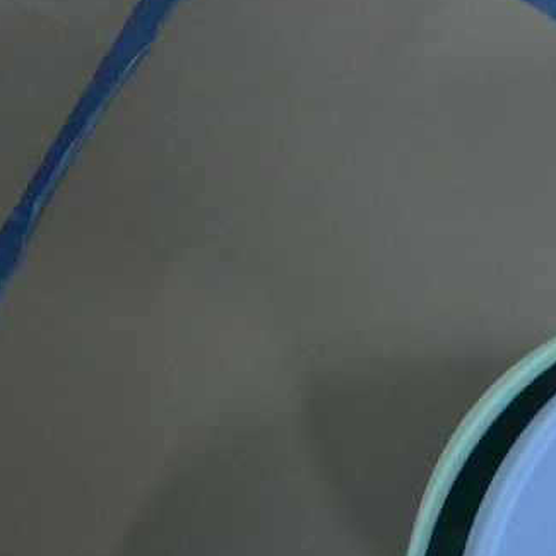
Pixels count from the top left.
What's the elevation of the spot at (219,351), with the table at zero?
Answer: Its height is 0.0 cm.
